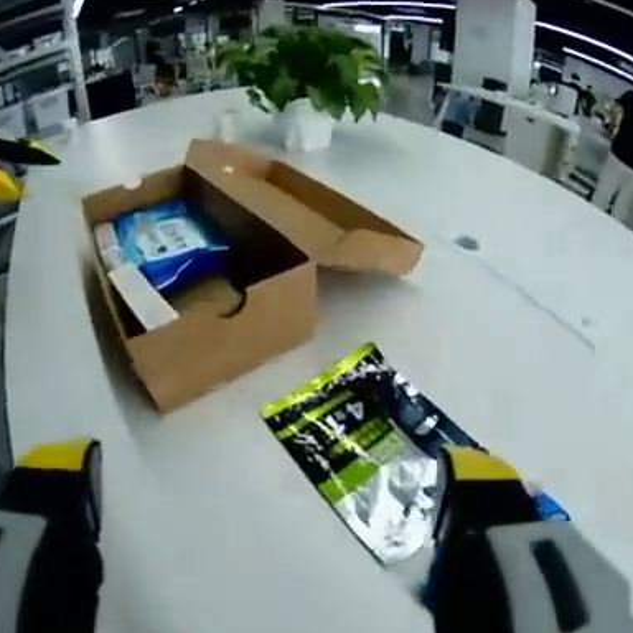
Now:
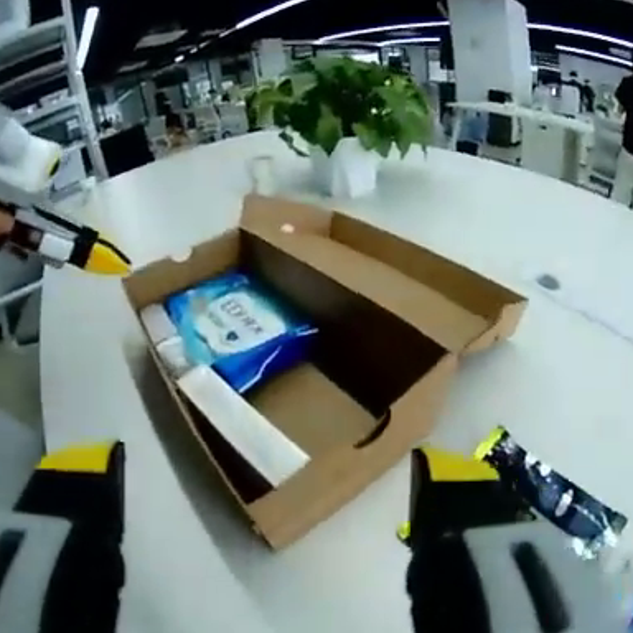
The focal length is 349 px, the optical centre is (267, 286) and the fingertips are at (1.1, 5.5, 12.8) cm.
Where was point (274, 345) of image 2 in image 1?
[191, 255]
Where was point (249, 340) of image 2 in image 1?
[173, 251]
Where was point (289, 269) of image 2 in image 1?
[215, 199]
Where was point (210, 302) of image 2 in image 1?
[152, 224]
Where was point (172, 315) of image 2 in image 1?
[119, 231]
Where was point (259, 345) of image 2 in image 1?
[179, 254]
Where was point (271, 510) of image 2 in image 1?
[146, 354]
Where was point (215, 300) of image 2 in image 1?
[157, 223]
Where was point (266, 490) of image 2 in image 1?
[140, 332]
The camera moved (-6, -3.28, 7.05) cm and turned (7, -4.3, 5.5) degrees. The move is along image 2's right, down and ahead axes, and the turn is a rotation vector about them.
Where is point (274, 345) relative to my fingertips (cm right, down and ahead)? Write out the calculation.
Match in image 1: (191, 255)
Lens distortion: small
With the camera's turn undone = (191, 255) rotated by (-7, 4.3, -5.5) degrees = (218, 304)
Shift in x = 218 - 274 = -56 px
Pixels from centre = 218 - 267 = -49 px
Depth = (focal length · move right - pixels from centre · move ahead) / shift = (349 · (-6) - (-49) · 7.05) / (-56) = (-2094 - (-345.45)) / (-56) = -1748.55 / (-56) = 31.2 cm
Right of the camera = (x - centre x) · depth / focal length = (274 - 267) · 31.2 / 349 = 0.6 cm
Down from the camera = (y - centre y) · depth / focal length = (345 - 286) · 31.2 / 349 = 5.3 cm
From the fingertips = (right, down, depth) - fingertips = (0.6, 5.3, 31.2) - (1.1, 5.5, 12.8) = (-0.5, -0.2, 18.4) cm
Between the fingers? no
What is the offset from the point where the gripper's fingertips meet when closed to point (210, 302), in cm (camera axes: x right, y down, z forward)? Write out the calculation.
Match in image 1: (152, 224)
Lens distortion: too large to triangulate
Depth by eye ≈ 38.1 cm
Right of the camera = (x - centre x) · depth / focal length = (210 - 267) · 38.1 / 349 = -6.2 cm
Down from the camera = (y - centre y) · depth / focal length = (302 - 286) · 38.1 / 349 = 1.7 cm
From the fingertips = (right, down, depth) - fingertips = (-6.2, 1.7, 38.1) - (1.1, 5.5, 12.8) = (-7.3, -3.8, 25.3) cm
Between the fingers? no
